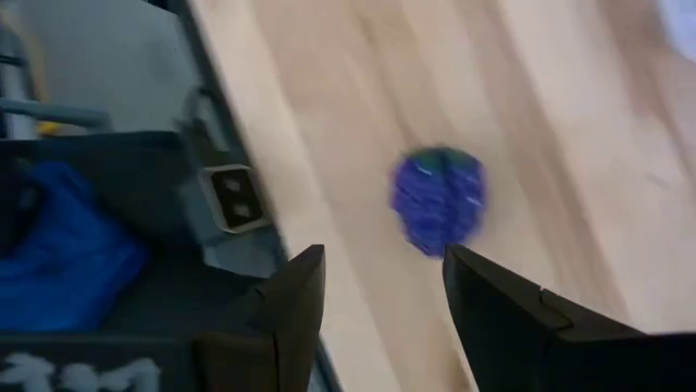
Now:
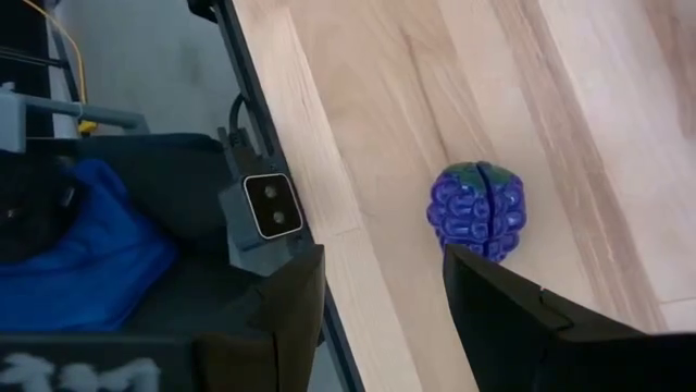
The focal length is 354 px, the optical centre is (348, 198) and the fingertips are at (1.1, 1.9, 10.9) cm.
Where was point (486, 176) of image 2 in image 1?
[448, 161]
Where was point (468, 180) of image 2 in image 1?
[430, 165]
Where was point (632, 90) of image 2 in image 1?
[584, 71]
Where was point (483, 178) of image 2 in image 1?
[444, 162]
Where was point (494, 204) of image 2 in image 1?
[457, 188]
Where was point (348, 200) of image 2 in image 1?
[313, 190]
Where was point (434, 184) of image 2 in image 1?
[397, 171]
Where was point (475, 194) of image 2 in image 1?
[438, 179]
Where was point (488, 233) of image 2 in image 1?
[452, 218]
